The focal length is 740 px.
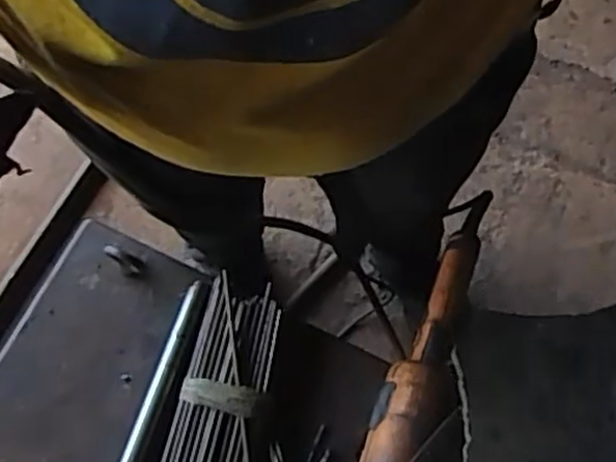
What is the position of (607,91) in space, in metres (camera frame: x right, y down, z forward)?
(0.557, -0.258, 1.348)

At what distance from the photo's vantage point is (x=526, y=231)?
4.101ft

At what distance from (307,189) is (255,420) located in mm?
688

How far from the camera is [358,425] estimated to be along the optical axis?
65.1cm

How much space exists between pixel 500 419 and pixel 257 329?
1.099ft

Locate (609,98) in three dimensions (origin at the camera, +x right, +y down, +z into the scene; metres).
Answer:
(0.560, -0.244, 1.345)

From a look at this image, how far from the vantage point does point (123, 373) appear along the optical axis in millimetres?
658

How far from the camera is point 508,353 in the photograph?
340 millimetres

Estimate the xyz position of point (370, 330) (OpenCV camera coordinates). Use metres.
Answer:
(0.103, 0.161, 1.184)

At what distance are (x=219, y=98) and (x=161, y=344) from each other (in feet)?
1.398

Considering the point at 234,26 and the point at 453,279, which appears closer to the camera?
the point at 234,26

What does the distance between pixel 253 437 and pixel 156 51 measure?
0.432 m

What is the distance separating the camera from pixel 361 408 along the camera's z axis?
0.655 meters

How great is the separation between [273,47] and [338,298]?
3.214 ft

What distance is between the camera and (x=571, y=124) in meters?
1.327

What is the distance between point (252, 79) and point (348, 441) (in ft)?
1.490

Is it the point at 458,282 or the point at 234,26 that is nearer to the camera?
the point at 234,26

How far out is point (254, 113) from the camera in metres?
0.277

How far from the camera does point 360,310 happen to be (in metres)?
1.197

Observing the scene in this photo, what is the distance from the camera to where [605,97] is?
1.347m

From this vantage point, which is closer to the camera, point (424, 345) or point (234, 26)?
point (234, 26)
